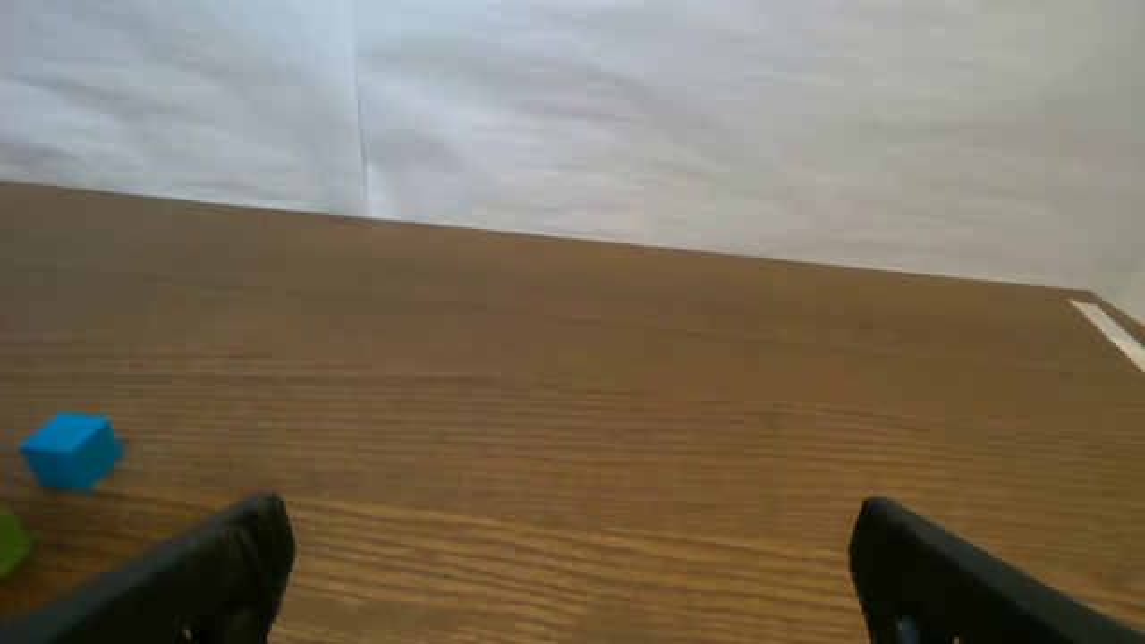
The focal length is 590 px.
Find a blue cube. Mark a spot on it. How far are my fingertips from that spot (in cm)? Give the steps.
Where the fingertips would meet: at (571, 508), depth ≈ 9.9 cm
Blue cube: at (74, 449), depth ≈ 29.1 cm
Ahead = object depth − fingertip depth = 29.1 − 9.9 = 19.2 cm
Right of the fingertips ≈ -24.9 cm
Down from the fingertips ≈ 3.0 cm
Distance = √(ahead² + right² + down²) = √(19.2² + (-24.9)² + 3.0²) = 31.6 cm
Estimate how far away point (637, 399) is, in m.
0.409
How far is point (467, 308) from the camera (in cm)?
49.5
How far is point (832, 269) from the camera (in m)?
0.633
